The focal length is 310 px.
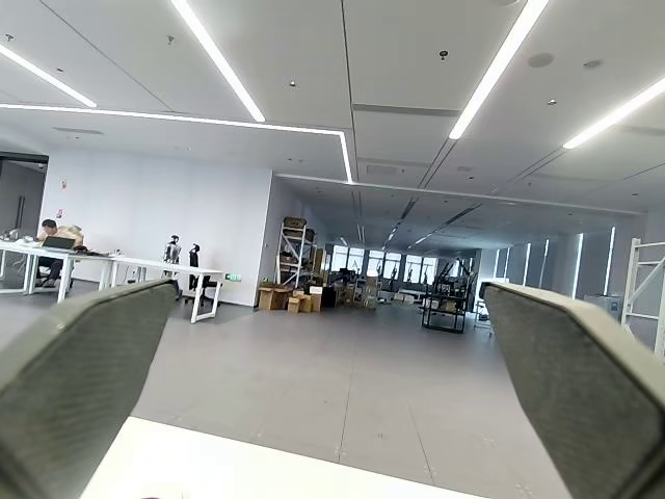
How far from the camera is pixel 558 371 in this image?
6.6 cm

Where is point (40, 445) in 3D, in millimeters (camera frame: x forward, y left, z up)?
(52, 49, -30)

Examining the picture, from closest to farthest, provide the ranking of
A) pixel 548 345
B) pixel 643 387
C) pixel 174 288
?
pixel 643 387 → pixel 548 345 → pixel 174 288

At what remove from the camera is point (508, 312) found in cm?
8.3

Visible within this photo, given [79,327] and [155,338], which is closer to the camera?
[79,327]

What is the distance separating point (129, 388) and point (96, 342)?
18 millimetres

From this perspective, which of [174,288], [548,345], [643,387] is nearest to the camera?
[643,387]

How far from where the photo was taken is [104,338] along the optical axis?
6.7cm

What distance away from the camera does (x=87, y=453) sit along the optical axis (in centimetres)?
6.3

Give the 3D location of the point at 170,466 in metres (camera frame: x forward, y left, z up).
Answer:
(0.390, 0.199, -0.246)

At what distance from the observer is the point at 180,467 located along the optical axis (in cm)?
39.0

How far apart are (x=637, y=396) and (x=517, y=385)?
0.110ft

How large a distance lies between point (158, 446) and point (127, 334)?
0.45 metres

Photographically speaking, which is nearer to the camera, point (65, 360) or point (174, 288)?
point (65, 360)

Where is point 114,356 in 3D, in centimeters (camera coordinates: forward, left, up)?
(7.0, 4.8, -2.0)

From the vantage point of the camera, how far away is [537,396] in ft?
0.24

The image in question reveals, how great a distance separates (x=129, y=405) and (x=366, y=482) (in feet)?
1.35

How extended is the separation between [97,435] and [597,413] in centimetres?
9.8

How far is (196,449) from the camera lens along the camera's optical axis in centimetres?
42.7

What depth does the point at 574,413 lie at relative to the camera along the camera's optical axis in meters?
0.06

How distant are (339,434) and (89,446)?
2.02 metres

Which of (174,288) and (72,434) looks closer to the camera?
(72,434)

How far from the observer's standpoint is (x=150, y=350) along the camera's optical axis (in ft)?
0.28
